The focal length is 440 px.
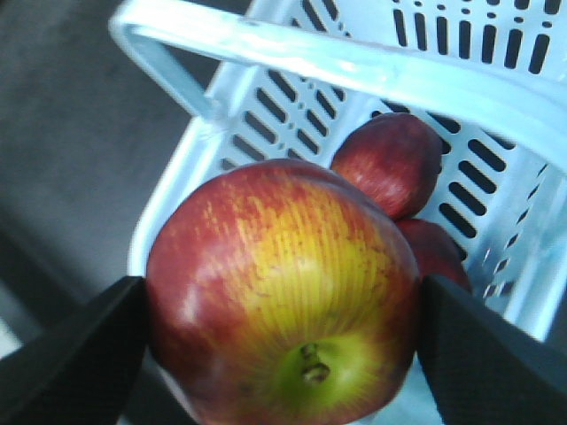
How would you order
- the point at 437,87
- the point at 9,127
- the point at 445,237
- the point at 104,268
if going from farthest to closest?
the point at 9,127, the point at 104,268, the point at 445,237, the point at 437,87

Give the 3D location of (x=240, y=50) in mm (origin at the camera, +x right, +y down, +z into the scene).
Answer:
(-16, -48, 142)

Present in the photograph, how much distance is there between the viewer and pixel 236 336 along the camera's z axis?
0.312 ft

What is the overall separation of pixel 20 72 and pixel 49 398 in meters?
0.609

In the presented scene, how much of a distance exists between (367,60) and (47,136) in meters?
0.491

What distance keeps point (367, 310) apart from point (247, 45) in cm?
8.9

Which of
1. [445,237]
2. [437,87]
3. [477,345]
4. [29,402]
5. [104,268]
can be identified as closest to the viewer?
[29,402]

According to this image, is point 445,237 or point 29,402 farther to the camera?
point 445,237

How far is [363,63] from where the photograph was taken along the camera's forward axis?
125 mm

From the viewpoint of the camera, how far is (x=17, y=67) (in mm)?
565

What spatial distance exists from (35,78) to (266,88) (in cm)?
42.5

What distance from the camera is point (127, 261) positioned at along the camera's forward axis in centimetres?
42.1

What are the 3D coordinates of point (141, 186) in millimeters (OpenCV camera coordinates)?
(-148, -13, 440)

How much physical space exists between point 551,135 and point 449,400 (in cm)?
6.7

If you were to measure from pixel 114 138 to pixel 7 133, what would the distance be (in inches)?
6.52

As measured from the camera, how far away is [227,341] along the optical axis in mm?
96

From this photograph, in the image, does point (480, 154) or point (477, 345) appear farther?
point (480, 154)

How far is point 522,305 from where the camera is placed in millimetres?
204

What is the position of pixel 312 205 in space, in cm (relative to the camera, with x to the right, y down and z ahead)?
(0.5, 0.1, 10.2)

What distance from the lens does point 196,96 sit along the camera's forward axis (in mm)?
224

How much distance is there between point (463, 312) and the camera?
97mm

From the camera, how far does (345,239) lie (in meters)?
0.099
